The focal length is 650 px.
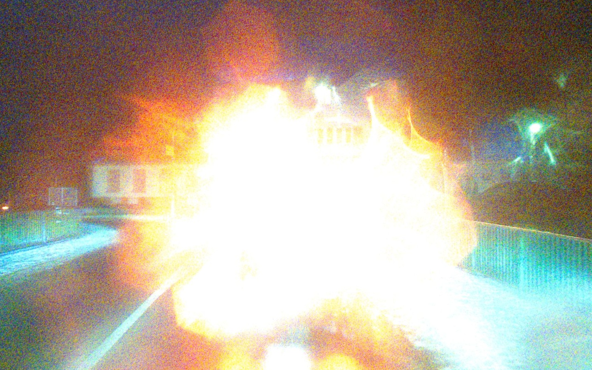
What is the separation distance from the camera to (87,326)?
24.4 feet

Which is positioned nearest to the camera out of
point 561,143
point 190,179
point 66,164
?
point 561,143

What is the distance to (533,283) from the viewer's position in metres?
9.05

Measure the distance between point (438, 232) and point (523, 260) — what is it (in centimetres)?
529

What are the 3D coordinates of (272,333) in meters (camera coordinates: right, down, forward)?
(-0.28, 1.67, 7.68)

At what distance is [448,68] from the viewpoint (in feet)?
53.8

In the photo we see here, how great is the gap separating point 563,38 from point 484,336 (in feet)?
33.8

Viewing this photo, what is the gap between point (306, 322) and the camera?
25.9 ft

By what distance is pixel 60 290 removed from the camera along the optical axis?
10540 millimetres

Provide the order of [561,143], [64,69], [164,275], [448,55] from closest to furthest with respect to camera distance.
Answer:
[164,275]
[448,55]
[561,143]
[64,69]

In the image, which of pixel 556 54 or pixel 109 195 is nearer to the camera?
pixel 556 54

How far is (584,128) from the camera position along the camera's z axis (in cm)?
1209

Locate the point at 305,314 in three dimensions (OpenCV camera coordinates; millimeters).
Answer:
(116, 1511, 7986)

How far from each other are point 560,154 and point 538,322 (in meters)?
11.7

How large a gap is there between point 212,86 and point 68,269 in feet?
139

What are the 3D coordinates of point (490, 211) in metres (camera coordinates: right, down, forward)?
(5.87, 0.75, 19.91)

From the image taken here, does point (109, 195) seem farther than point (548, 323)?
Yes

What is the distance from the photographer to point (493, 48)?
1450 centimetres

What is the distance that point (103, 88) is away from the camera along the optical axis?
2729 inches

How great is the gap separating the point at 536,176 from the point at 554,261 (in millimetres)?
8218

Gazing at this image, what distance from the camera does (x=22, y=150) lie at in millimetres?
67156

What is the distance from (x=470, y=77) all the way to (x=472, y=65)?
2361mm

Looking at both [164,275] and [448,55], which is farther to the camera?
[448,55]
